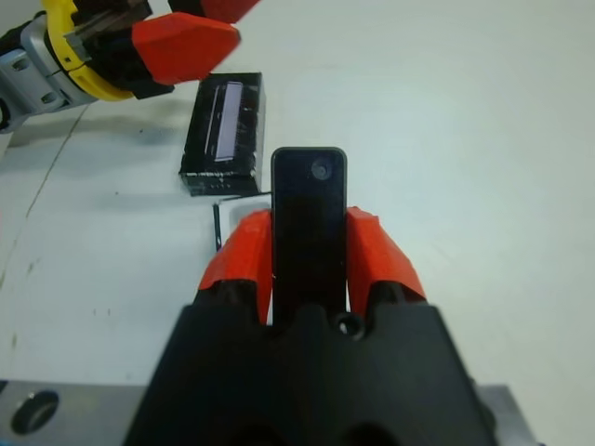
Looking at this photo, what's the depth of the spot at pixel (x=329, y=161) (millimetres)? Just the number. 105
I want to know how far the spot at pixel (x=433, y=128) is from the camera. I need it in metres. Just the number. 0.237
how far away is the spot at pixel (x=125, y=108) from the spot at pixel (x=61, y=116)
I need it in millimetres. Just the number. 60
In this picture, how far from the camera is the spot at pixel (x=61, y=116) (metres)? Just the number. 0.256
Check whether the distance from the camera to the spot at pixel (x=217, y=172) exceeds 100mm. yes
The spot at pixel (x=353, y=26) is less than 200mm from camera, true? no
